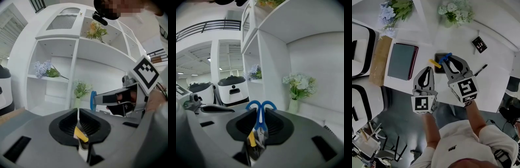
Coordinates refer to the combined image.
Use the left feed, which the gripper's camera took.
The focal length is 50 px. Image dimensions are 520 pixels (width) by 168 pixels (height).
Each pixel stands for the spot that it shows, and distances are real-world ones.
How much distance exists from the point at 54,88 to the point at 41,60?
0.913 feet

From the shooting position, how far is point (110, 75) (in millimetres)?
546

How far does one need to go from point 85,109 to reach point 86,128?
1.53 inches

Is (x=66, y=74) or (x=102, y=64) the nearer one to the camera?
(x=66, y=74)

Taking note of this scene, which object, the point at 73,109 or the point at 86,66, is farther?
the point at 86,66

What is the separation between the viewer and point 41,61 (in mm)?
278

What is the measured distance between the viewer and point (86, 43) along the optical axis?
0.26m

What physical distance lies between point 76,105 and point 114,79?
0.52 meters

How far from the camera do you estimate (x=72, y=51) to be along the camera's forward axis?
1.099ft

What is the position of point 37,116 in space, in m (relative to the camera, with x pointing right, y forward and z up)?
(-0.214, 0.148, -0.157)

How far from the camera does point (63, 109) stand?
1.174ft

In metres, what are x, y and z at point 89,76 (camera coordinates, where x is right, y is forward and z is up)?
(0.052, 0.502, 0.075)

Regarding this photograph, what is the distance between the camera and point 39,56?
23.6 centimetres

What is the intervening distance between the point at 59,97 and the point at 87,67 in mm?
417

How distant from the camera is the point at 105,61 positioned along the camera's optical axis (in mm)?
460

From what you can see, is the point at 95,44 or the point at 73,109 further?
the point at 95,44

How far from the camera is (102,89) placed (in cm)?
53.2
